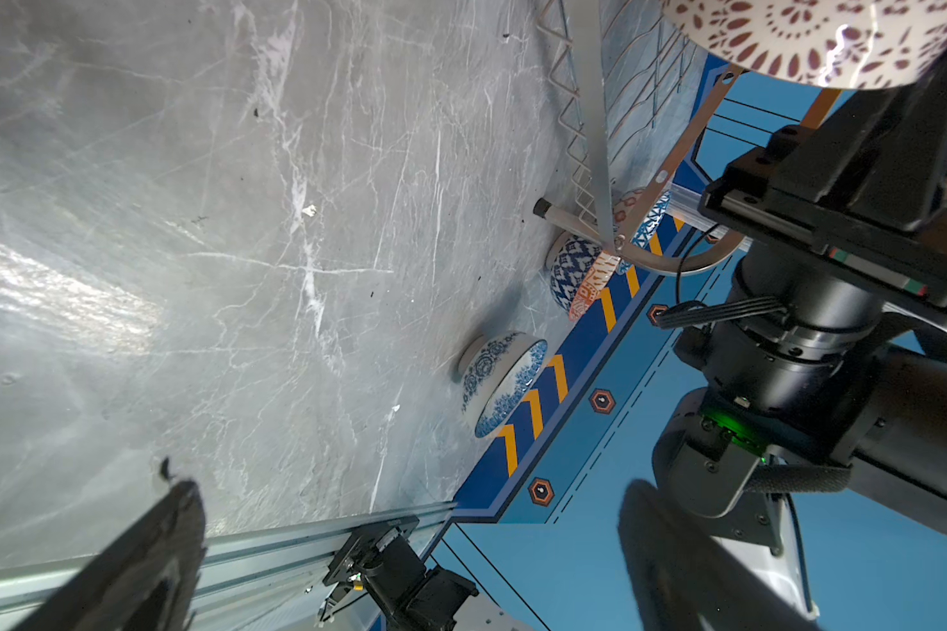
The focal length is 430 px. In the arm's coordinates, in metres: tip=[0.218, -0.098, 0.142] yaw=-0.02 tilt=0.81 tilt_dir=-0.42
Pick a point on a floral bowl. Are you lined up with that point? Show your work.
Floral bowl: at (501, 365)
Spot straight below the gripper: (162, 220)
Offset right in the image ~ 0.205 m
Offset up in the image ~ -0.249 m
Image right, in the arm's axes = (cos(yaw), sin(yaw)) = (cos(-0.02), sin(-0.02)) = (1.000, -0.020)
Image up, in the arm's axes = (-sin(yaw), cos(yaw)) = (0.020, 1.000)
Move = offset right * image right + offset up * image up = 0.205 * (1.000, -0.020) + (-0.249) * (0.020, 1.000) = (0.200, -0.253) m
Target = tip + move = (0.218, -0.098) + (0.200, -0.253) = (0.418, -0.351) m
Length of the move = sqrt(0.200**2 + (-0.253)**2) = 0.323 m
Lined up (within 0.02 m)? 0.323 >= 0.02, so no
